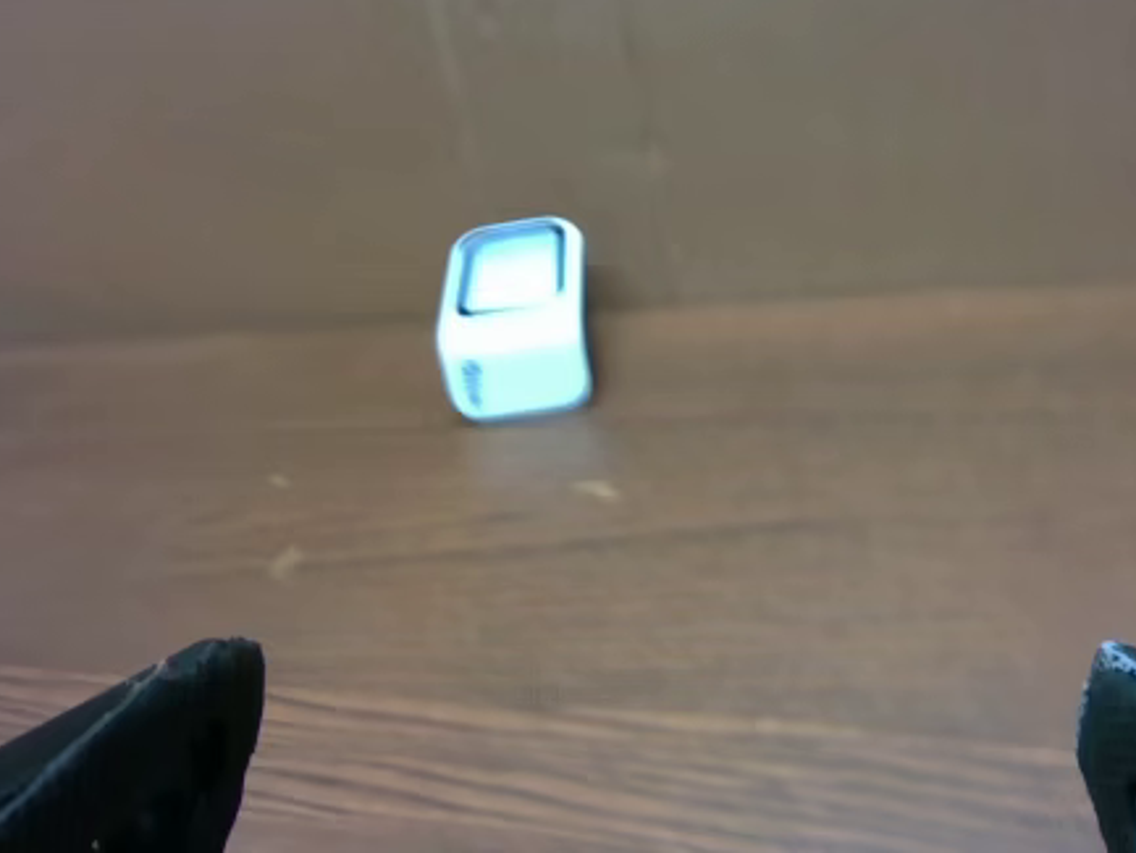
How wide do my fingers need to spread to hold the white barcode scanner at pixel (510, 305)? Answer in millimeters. 92 millimeters
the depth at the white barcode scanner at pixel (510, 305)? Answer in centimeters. 54.0 centimeters
